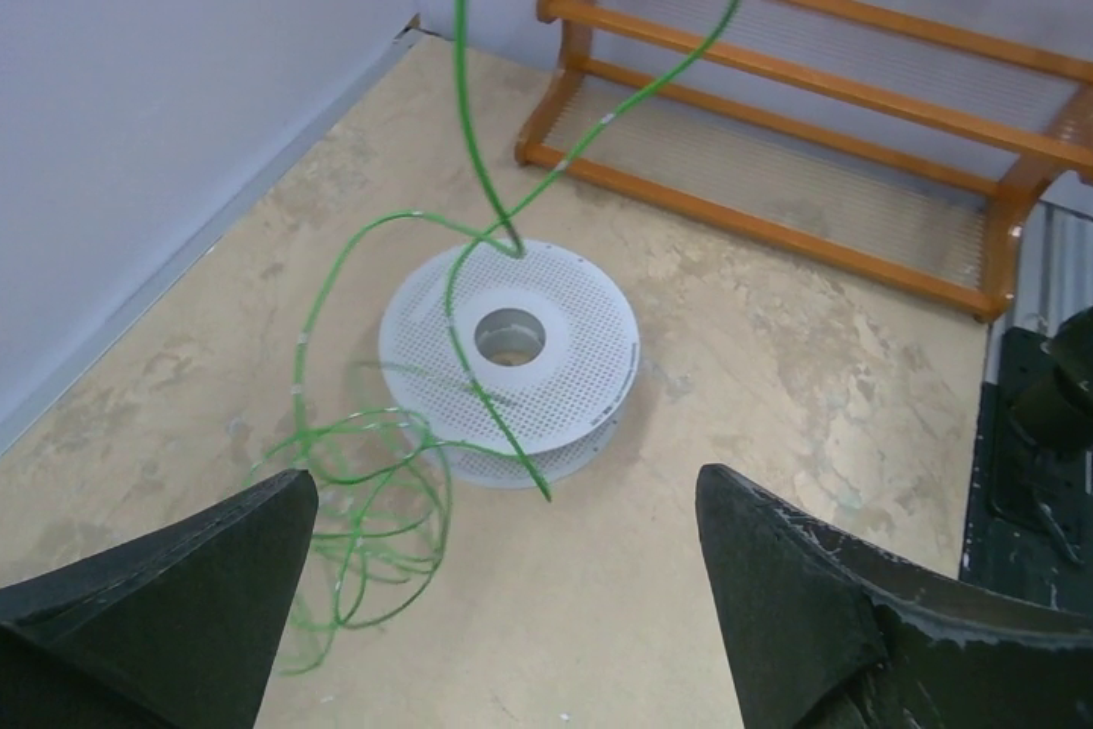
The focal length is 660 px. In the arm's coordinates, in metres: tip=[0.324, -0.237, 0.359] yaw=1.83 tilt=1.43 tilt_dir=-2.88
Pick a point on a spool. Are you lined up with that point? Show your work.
Spool: at (545, 322)
Where the gripper would land if lowered straight down: (517, 698)
Error right in the image ≈ 0.017 m
Error up in the image ≈ 0.256 m
Image right, in the arm's axes = (cos(yaw), sin(yaw)) = (cos(1.83), sin(1.83)) = (-0.256, 0.967)
Image up, in the arm's axes = (-sin(yaw), cos(yaw)) = (-0.967, -0.256)
Move = error right * image right + error up * image up = 0.017 * (-0.256, 0.967) + 0.256 * (-0.967, -0.256) = (-0.252, -0.049) m
Target = tip + move = (0.324, -0.237) + (-0.252, -0.049) = (0.072, -0.286) m
Distance to move = sqrt((-0.252)^2 + (-0.049)^2) = 0.257 m
Lined up (within 0.02 m)? 0.257 >= 0.02, so no
